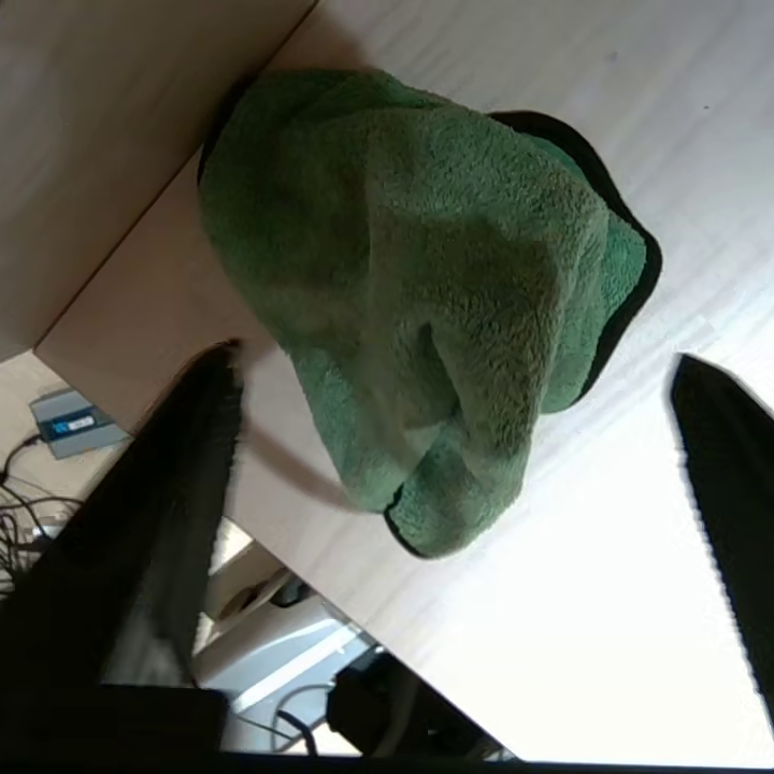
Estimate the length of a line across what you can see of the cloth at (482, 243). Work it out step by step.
Real size ≈ 13.5 cm
Edges: (284, 351), (607, 176)
Apparent size = √((607 - 284)² + (351 - 176)²) = 367 px
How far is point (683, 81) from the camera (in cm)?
25.4
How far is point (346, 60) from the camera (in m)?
0.254
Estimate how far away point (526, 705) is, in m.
0.342
